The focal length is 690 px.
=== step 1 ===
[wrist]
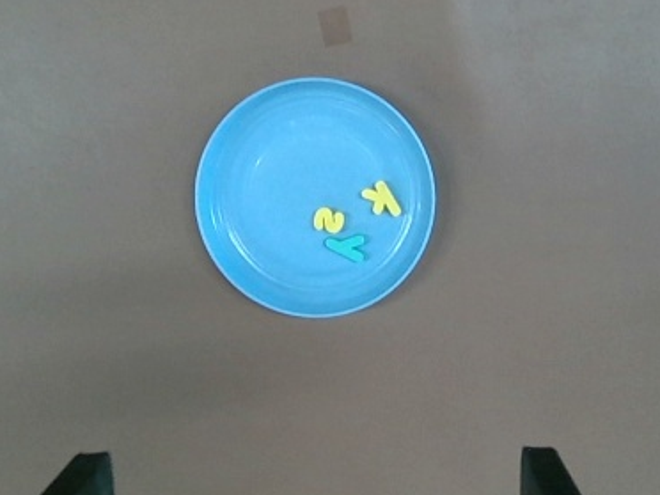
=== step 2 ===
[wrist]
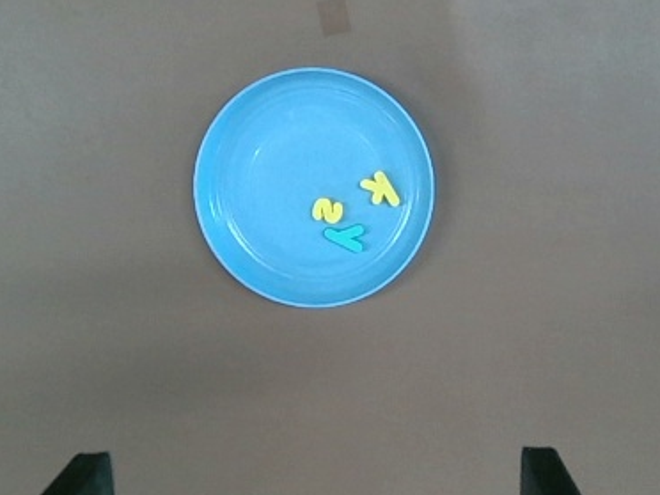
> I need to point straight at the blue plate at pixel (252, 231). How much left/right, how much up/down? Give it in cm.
left: 8.5 and up: 0.1
